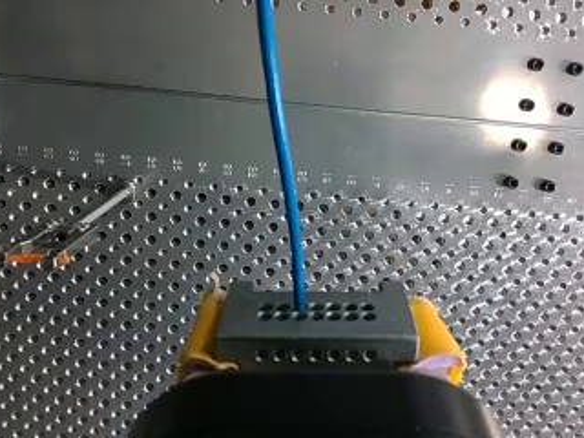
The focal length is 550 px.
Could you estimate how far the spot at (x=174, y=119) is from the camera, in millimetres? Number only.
431
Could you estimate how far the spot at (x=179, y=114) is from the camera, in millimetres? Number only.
430
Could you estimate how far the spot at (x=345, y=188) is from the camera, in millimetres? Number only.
443
